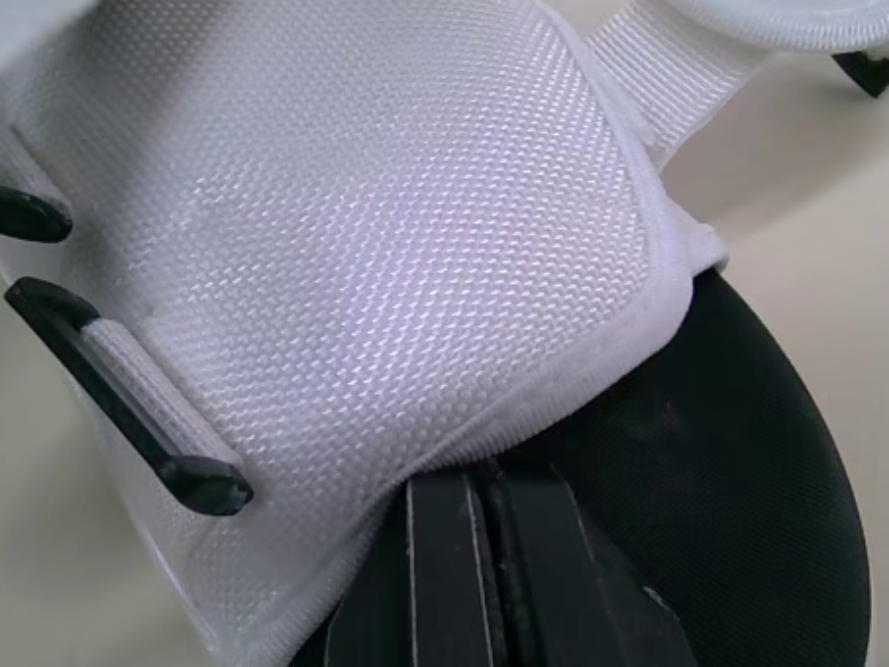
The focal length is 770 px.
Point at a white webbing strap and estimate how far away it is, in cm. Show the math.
Pixel: (678, 69)
Opposite edges: (619, 13), (716, 110)
Apparent size = √((716 - 619)² + (110 - 13)²) = 137 px
Real size ≈ 2.4 cm
Distance = focal length × real size / apparent size = 770 × 2.4 / 137 = 13.5 cm
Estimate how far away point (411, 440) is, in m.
0.08
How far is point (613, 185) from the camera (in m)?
0.10
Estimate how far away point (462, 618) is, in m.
0.06
